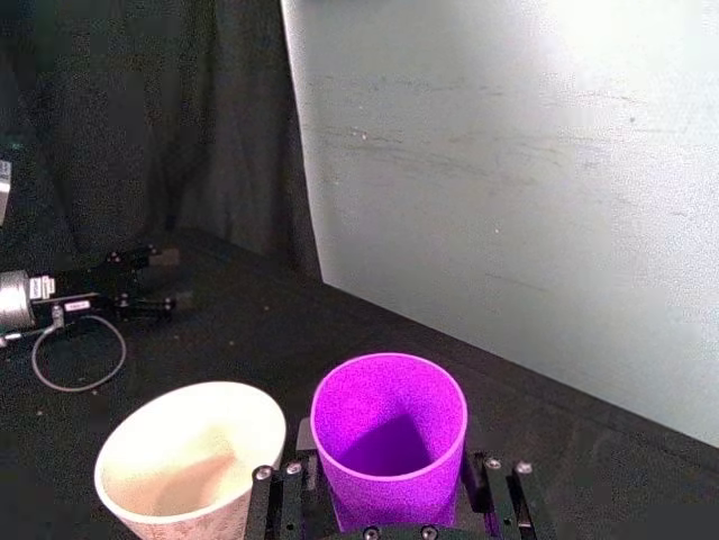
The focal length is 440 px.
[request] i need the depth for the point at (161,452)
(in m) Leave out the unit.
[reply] 0.36
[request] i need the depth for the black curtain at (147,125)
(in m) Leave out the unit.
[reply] 0.87
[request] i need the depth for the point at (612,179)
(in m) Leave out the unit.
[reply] 0.65
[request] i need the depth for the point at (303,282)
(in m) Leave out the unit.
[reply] 0.72
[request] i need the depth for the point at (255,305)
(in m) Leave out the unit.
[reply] 0.66
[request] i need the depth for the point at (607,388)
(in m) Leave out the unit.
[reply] 0.77
